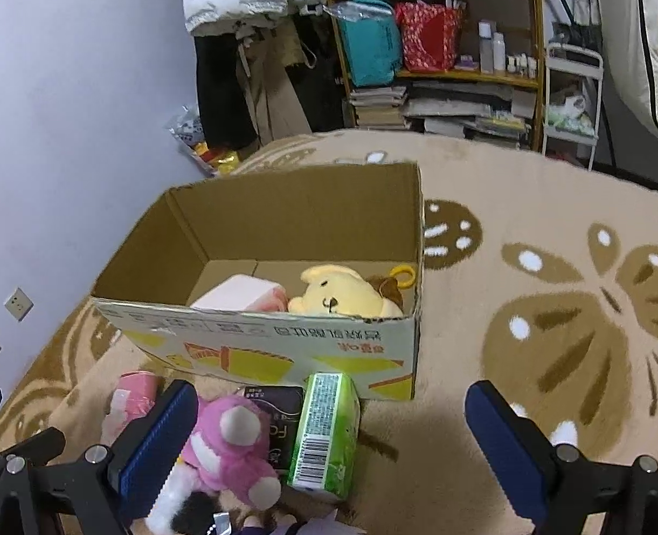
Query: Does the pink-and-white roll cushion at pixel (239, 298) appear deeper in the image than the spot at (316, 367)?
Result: Yes
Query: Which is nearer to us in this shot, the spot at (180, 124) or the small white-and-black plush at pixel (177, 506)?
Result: The small white-and-black plush at pixel (177, 506)
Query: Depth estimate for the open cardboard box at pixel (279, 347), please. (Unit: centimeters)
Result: Approx. 19.0cm
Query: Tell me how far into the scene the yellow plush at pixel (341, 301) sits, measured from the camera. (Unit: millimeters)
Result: Approx. 239mm
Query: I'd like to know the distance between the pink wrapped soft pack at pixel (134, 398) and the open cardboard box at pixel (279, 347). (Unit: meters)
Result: Approx. 0.161m
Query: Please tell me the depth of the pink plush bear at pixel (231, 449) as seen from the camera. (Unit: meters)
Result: Approx. 0.142m
